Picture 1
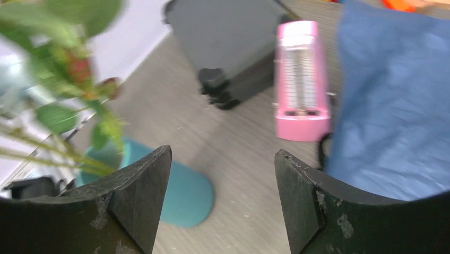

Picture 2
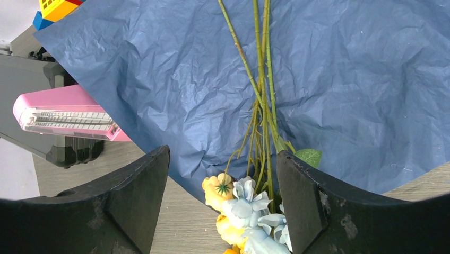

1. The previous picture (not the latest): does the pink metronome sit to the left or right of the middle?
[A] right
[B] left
[A]
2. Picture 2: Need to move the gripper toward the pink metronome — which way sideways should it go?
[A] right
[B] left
[B]
